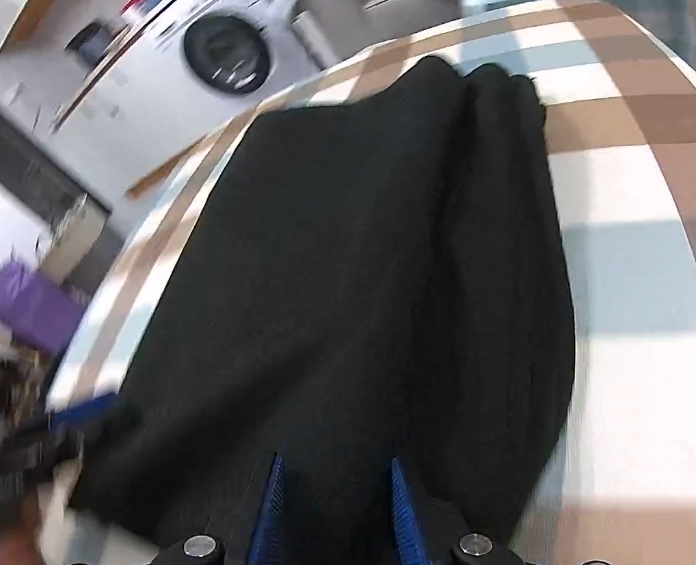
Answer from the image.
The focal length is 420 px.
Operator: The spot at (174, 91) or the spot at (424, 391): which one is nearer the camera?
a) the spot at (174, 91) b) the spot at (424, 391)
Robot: b
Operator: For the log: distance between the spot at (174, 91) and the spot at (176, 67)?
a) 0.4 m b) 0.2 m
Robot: b
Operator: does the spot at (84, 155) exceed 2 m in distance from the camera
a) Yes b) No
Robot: a
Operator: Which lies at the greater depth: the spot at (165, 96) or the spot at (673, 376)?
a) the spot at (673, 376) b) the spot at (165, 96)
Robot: b
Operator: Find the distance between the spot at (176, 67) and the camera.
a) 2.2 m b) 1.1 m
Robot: a
